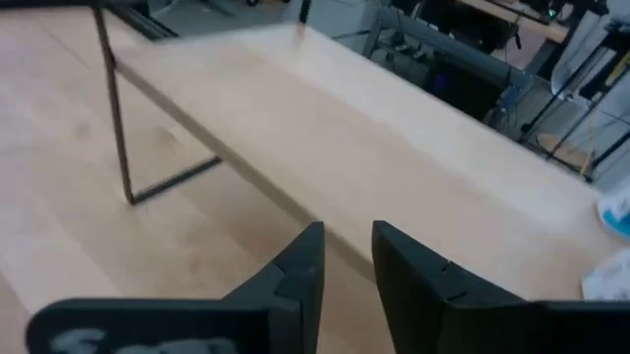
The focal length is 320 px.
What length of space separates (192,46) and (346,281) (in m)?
0.237

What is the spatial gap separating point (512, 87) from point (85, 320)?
2.444m

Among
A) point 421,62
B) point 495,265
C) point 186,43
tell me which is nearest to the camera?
point 495,265

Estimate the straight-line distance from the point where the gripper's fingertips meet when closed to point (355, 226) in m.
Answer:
0.043

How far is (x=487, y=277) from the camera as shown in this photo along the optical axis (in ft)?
0.491

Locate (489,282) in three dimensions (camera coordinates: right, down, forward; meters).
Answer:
(0.035, 0.021, 0.064)

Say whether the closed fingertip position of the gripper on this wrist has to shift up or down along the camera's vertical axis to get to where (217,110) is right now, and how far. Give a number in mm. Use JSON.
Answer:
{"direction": "up", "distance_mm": 59}

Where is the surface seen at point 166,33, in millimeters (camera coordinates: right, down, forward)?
(-244, -237, 516)

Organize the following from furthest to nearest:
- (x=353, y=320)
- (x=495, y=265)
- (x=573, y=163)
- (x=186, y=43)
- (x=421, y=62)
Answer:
(x=421, y=62) > (x=573, y=163) > (x=353, y=320) > (x=186, y=43) > (x=495, y=265)

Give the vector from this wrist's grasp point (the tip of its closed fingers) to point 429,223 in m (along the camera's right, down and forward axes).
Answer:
(0.048, 0.005, 0.056)

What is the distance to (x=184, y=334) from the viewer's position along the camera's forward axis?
36 mm

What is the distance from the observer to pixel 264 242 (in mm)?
305

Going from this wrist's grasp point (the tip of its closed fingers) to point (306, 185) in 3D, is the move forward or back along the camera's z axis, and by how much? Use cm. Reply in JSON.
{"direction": "forward", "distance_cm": 5.3}

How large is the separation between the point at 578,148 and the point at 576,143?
11.0 centimetres

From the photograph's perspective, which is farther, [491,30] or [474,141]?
[491,30]

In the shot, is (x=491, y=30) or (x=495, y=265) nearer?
(x=495, y=265)

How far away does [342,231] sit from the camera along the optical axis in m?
0.146

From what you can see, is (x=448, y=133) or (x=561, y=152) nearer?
(x=448, y=133)

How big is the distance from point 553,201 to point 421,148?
9.6cm

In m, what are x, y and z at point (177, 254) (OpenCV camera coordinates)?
(-0.119, 0.065, 0.273)

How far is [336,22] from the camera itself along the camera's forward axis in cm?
357.0

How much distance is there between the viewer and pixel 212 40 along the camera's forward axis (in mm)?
251

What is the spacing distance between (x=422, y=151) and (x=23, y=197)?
0.331 m

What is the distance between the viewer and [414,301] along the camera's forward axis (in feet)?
0.230

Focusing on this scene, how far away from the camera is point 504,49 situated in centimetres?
219.9

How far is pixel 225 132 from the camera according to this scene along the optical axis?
17.5 cm

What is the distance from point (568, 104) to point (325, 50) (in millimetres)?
3564
